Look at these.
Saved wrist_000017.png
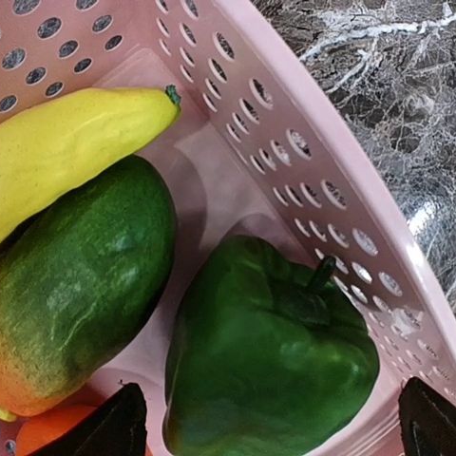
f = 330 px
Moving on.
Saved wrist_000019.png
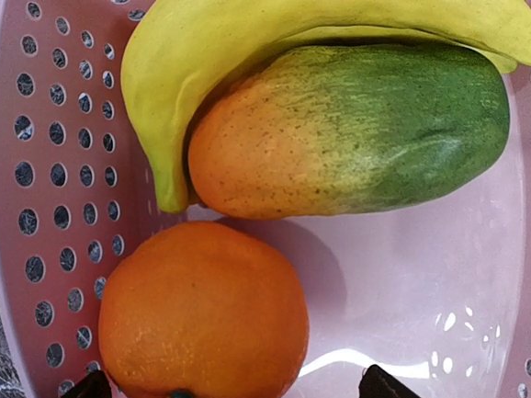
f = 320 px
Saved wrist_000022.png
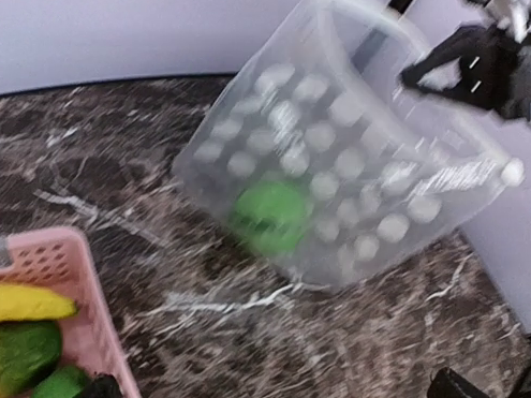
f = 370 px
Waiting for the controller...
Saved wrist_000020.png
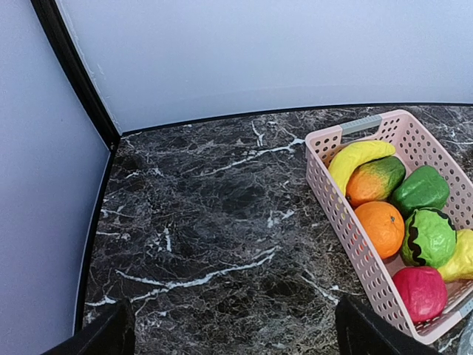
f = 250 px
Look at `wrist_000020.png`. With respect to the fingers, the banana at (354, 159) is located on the right.
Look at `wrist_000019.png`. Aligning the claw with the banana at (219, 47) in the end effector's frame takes one centimetre left and ten centimetres up.
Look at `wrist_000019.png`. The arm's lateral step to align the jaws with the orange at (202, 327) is one centimetre left.
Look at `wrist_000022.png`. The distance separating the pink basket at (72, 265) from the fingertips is twenty-seven centimetres.
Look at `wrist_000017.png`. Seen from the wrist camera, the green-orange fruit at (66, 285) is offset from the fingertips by six centimetres left.
